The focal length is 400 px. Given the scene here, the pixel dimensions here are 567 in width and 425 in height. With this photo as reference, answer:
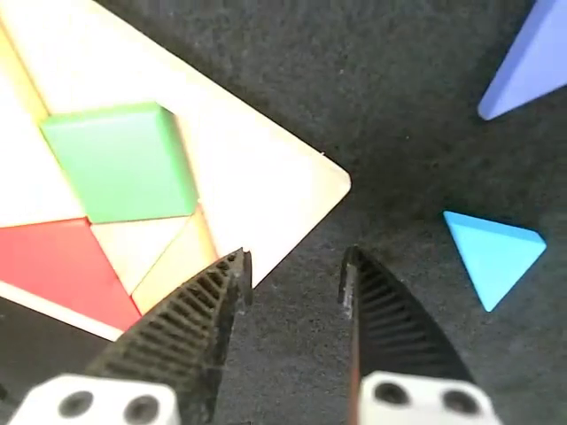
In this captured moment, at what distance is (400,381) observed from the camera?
0.08 meters

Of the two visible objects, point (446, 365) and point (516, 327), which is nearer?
point (446, 365)

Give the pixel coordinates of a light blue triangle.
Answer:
(492, 252)

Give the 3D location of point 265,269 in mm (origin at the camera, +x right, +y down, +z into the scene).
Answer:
(-5, 24, 155)

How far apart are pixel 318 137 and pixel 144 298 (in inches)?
3.74

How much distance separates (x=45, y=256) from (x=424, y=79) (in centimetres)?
14.2

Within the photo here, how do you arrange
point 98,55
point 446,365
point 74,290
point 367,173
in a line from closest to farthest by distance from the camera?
point 446,365 < point 98,55 < point 367,173 < point 74,290

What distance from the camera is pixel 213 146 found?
0.407 feet

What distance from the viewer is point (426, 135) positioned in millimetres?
121

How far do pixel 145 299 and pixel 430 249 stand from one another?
0.11 metres

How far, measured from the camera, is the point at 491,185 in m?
0.13

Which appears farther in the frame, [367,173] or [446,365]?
[367,173]

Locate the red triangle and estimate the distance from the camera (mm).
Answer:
(53, 266), 152 mm

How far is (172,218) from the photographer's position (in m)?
0.14

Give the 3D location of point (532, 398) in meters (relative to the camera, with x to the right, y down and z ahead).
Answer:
(0.133, 0.101, 0.211)

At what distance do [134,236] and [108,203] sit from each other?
0.02m

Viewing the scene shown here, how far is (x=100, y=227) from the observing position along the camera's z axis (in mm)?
140

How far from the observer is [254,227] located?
14.3 centimetres

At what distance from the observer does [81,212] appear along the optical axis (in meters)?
0.14
